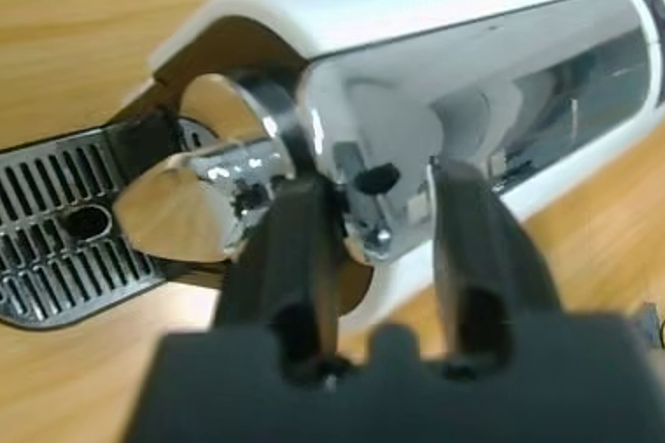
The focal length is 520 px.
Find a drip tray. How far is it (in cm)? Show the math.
Position in the image: (42, 254)
Edge pixels: (18, 148), (80, 319)
Span in pixels = sqrt((80 - 18)**2 + (319 - 148)**2) = 182 px
True span ~ 8.3 cm
Distance = focal length * true span / span in pixels = 520 * 8.3 / 182 = 23.7 cm
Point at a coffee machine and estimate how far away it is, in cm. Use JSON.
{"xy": [529, 69], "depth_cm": 15.9}
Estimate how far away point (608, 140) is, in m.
0.198
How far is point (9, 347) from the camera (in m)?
0.250
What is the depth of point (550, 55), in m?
0.166
